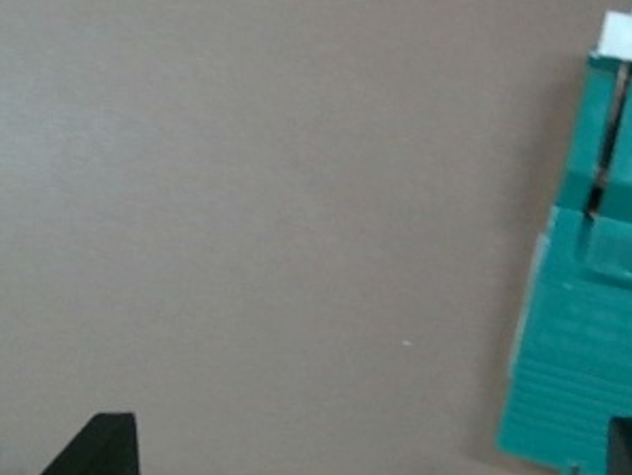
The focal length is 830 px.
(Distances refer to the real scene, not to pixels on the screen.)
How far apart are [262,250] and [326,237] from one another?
0.021m

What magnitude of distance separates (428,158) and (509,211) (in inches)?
1.22

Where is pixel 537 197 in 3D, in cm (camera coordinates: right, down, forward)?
(6.9, -1.3, 25.2)

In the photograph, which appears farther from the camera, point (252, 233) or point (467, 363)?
point (252, 233)

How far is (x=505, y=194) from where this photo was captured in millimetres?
254

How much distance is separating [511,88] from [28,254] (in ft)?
0.554

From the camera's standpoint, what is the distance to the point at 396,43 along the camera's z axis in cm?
27.1

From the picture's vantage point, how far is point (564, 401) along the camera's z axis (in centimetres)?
21.3

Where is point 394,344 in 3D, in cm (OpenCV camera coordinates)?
(2.5, 3.2, 25.5)

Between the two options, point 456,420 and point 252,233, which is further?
point 252,233

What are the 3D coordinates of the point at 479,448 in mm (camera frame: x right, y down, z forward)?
(49, 61, 244)

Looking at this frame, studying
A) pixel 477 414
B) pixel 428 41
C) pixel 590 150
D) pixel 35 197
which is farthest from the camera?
pixel 35 197

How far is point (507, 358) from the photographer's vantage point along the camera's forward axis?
246 millimetres

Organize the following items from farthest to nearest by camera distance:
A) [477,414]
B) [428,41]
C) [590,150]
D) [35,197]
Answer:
[35,197], [428,41], [477,414], [590,150]

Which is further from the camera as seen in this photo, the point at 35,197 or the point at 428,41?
the point at 35,197

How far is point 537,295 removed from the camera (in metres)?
0.219

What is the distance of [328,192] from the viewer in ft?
0.879

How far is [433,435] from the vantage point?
0.249 metres

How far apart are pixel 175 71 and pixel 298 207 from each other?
0.218 feet

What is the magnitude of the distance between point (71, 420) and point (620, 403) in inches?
6.61

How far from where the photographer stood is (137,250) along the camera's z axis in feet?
0.920

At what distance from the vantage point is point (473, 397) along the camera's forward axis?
0.247 meters

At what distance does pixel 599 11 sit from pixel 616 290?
3.90 inches
